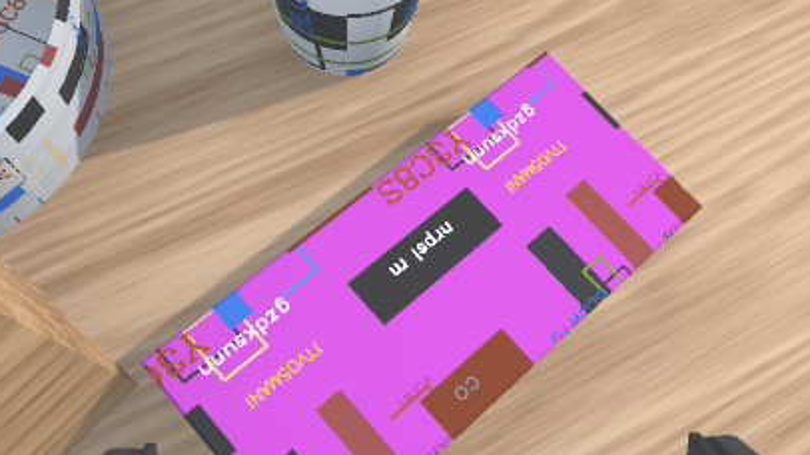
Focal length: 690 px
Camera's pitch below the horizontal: 68°
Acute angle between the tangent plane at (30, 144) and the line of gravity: 1°
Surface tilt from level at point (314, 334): 0°
